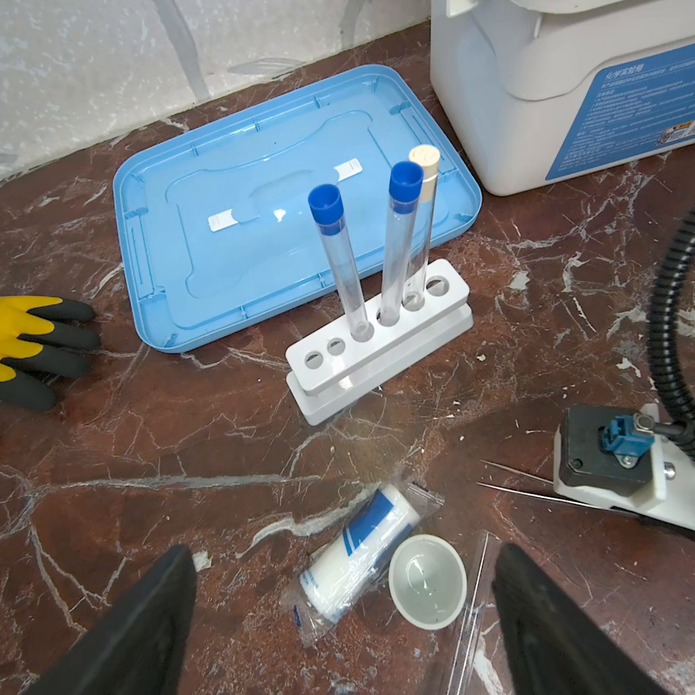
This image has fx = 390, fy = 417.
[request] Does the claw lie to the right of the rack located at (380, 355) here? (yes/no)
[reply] no
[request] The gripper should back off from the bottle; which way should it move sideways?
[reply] left
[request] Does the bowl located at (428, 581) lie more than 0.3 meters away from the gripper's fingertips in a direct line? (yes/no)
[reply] no
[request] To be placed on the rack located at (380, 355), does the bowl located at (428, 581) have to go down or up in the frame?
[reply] up
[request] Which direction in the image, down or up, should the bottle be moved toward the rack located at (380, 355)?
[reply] up
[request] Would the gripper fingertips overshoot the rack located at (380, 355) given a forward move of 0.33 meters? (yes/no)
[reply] yes
